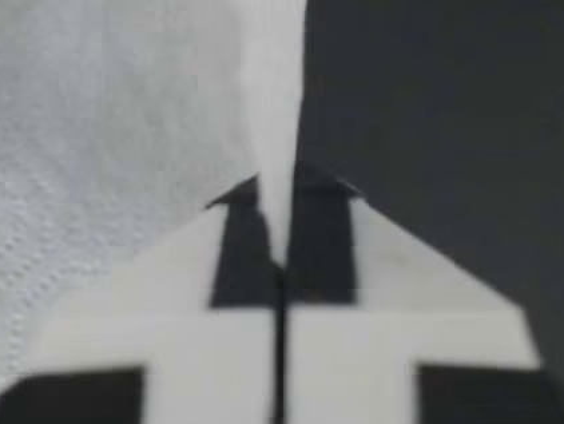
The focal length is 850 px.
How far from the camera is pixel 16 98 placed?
19.9cm

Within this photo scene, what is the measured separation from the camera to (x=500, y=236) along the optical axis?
23.0cm

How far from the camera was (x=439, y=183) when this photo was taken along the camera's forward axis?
0.747 feet

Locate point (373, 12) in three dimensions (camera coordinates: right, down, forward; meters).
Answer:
(0.025, -0.055, 0.233)

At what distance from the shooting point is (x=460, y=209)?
0.23 m

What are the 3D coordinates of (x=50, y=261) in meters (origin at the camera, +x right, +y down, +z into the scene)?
(-0.052, 0.011, 0.192)

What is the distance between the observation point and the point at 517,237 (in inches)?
9.10

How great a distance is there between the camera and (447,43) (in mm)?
238

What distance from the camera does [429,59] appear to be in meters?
0.24

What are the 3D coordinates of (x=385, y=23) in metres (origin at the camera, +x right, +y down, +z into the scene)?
(0.029, -0.052, 0.234)

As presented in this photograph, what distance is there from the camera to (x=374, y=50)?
0.23 m

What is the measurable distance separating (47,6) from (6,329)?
0.08 metres

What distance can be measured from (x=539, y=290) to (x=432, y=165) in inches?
1.75

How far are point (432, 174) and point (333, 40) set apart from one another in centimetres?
4.5

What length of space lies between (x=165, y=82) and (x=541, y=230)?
0.359 feet

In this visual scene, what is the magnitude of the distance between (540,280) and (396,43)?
75 millimetres

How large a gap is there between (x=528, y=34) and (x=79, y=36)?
0.421 ft

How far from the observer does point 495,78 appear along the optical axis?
0.790 ft
